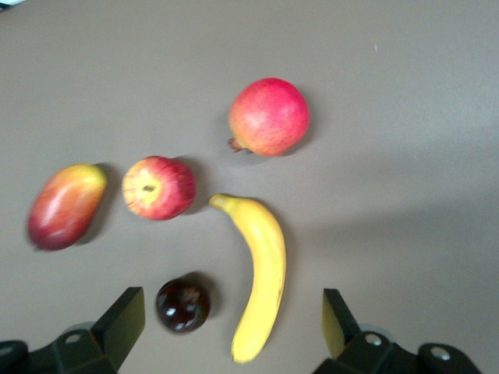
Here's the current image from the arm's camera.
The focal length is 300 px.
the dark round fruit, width 0.05 m
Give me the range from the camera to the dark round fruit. 0.32 m
